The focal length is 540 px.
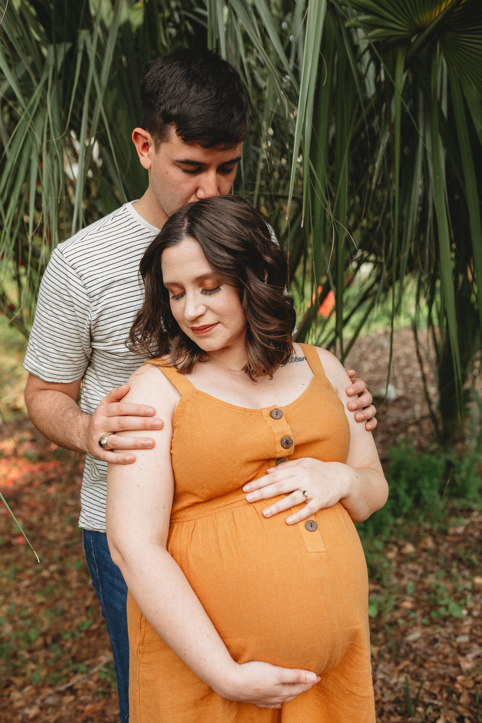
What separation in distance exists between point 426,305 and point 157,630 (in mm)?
1936

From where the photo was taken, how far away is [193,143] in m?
1.30

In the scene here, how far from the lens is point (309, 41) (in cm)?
110

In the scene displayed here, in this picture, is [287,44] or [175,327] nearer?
[175,327]

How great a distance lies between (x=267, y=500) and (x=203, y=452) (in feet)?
0.58

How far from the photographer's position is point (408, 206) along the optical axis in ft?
6.40

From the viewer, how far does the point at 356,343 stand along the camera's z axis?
20.4 feet

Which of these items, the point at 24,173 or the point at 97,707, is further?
the point at 97,707

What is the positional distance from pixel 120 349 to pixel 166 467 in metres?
0.45

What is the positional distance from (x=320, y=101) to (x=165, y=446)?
1.06 metres

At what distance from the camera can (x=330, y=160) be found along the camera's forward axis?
7.30ft

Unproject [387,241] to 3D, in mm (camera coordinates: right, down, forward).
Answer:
(658, -539, 2438)

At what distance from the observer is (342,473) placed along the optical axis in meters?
1.20

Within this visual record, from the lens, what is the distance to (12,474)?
14.0ft

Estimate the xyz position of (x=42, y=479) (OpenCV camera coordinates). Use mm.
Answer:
(-1553, 922, 4227)

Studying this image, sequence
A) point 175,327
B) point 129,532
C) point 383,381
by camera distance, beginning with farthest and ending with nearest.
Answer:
point 383,381 > point 175,327 > point 129,532

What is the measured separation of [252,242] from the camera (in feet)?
3.89

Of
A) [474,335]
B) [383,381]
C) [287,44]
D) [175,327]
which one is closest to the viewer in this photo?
[175,327]

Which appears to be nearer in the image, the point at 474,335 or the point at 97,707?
the point at 97,707

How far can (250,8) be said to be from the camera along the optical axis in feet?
4.91

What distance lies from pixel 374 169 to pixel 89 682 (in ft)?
8.17

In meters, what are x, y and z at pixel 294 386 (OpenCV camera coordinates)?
(0.12, 0.06, 1.26)

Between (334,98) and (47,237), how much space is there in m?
1.17
